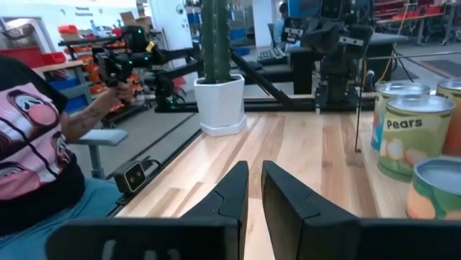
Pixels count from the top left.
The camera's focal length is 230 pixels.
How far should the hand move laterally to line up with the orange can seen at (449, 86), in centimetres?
right: 31.1 centimetres
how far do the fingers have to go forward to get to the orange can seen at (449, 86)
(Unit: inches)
9.9 inches
